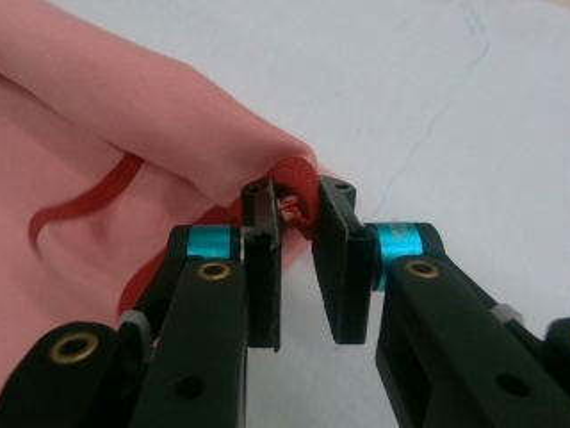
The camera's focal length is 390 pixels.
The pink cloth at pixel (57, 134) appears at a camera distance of 6.9 in.
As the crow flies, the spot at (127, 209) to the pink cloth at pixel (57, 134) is 2.3 in.
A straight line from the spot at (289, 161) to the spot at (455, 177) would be 3.4 in long.
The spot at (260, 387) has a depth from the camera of 4.8 in.
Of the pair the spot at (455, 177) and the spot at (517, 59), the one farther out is the spot at (517, 59).
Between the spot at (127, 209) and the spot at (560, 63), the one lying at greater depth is the spot at (560, 63).
